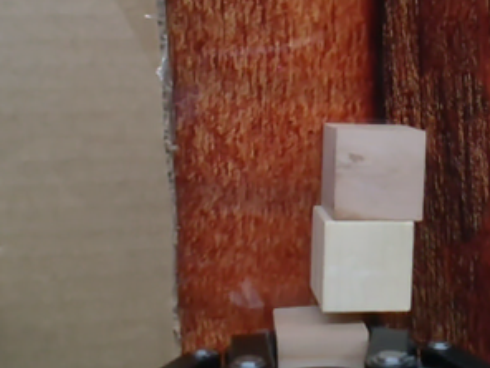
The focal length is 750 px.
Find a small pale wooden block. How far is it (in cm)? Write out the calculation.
Position in the image: (363, 249)
Edges: (360, 310), (363, 221)
Apparent size = √((363 - 360)² + (310 - 221)²) = 89 px
Actual size ≈ 2.9 cm
Distance = focal length · actual size / apparent size = 750 · 2.9 / 89 = 24.4 cm
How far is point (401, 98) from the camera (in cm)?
27.1
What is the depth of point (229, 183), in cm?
26.4
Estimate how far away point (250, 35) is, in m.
0.26
